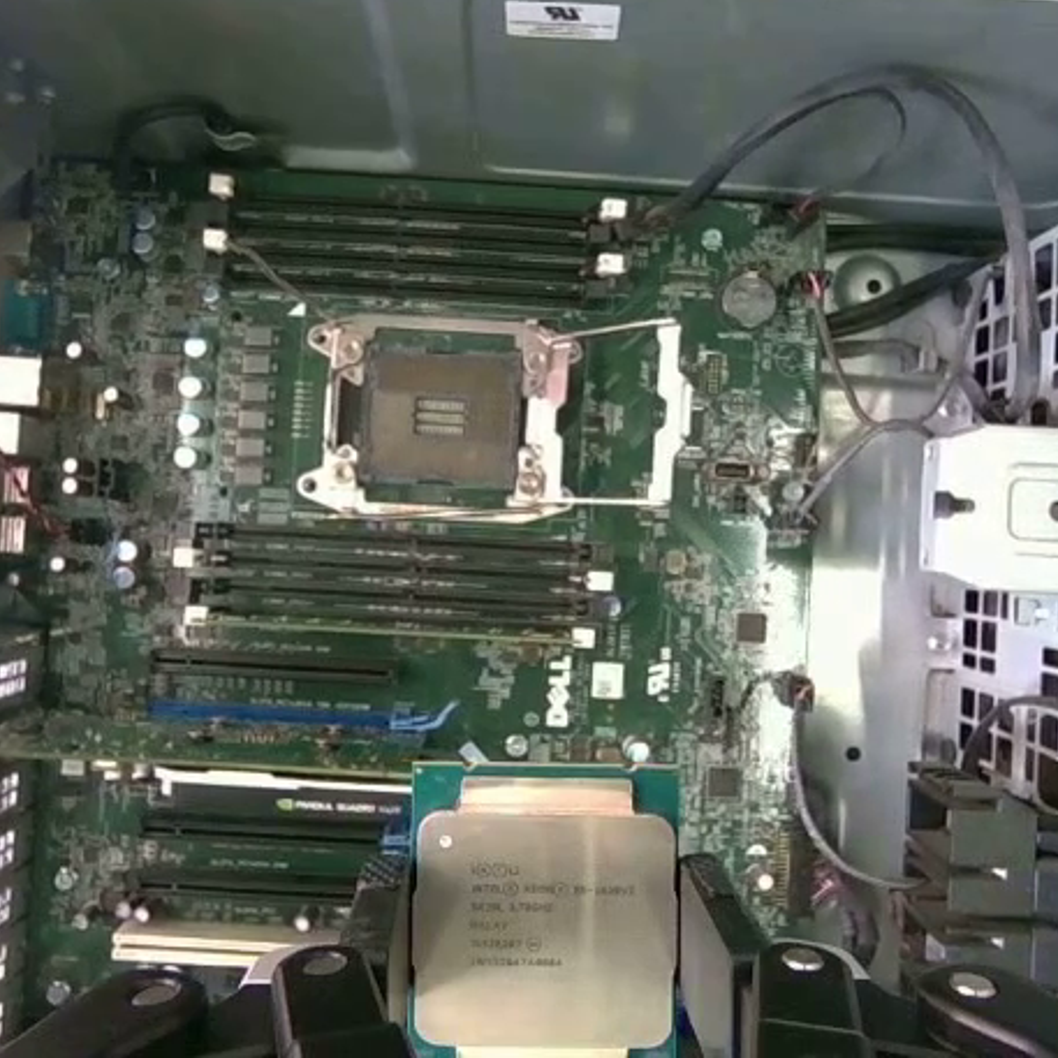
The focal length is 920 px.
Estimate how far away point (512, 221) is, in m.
0.345
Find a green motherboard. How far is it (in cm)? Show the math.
Pixel: (422, 468)
Endpoints: (11, 585), (805, 603)
Apparent size = sqrt((805 - 11)^2 + (603 - 585)^2) = 794 px
Real size: about 29.8 cm
Depth = focal length * real size / apparent size = 920 * 29.8 / 794 = 34.5 cm
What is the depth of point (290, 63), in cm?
27.4
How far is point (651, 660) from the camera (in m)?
0.345
